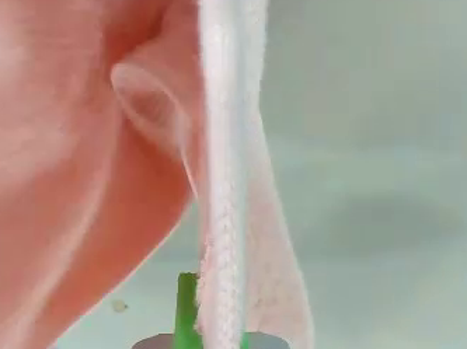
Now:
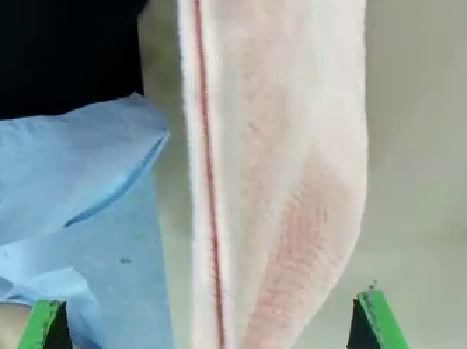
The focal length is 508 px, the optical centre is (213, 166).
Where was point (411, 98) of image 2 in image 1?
[293, 59]
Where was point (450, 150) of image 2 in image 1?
[343, 117]
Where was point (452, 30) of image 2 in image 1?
out of view
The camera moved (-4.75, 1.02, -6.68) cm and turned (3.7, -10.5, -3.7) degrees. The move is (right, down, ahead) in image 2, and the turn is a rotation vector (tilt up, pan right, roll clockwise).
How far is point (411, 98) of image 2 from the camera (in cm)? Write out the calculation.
In image 1: (293, 59)
Lens distortion: too large to triangulate
Depth ≈ 48.9 cm
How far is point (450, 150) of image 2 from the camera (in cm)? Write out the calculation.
In image 1: (343, 117)
Lens distortion: too large to triangulate
Depth ≈ 48.3 cm
